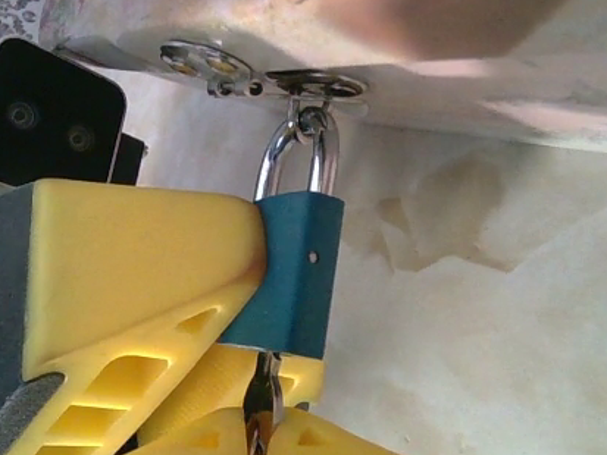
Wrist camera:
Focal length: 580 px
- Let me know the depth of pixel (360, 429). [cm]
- around 15.7 cm
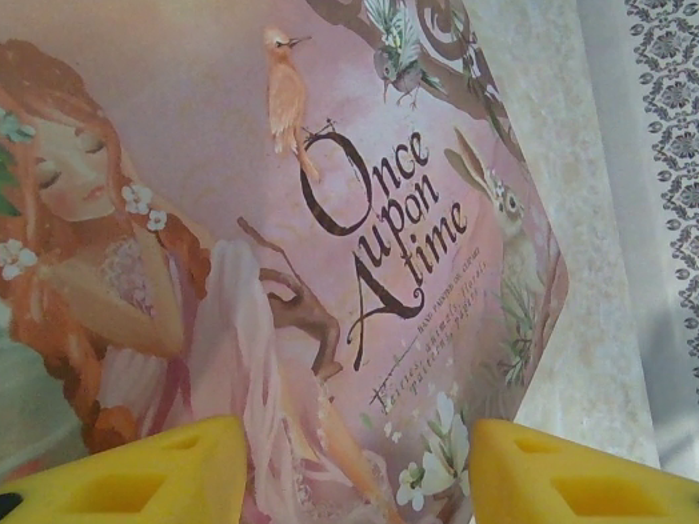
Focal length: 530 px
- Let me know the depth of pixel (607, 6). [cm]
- around 63.5 cm
